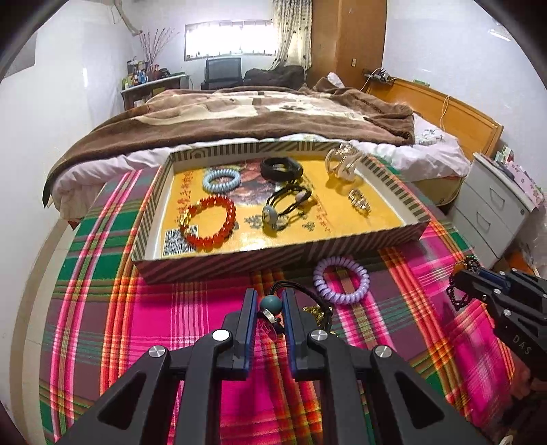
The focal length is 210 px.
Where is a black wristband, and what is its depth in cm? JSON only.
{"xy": [291, 172], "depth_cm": 28.0}
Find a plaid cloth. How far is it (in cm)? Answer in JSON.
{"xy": [105, 316], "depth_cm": 14.1}
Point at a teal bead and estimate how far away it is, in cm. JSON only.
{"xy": [272, 303], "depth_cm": 11.3}
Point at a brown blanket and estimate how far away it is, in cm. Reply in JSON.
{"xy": [177, 116], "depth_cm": 68.9}
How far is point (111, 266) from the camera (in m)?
0.18
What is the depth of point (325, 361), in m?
0.07
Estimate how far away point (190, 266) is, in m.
0.16
